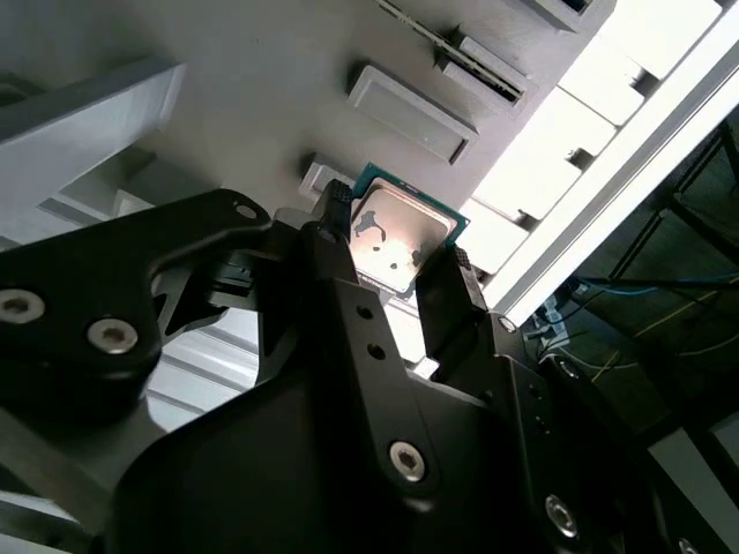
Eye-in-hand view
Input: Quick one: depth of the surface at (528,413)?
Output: 8.7 cm
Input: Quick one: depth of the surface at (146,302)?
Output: 7.1 cm
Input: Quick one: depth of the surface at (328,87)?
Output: 20.0 cm
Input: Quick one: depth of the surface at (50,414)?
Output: 6.1 cm
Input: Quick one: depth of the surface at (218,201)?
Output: 10.5 cm
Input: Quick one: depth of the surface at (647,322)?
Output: 130.5 cm
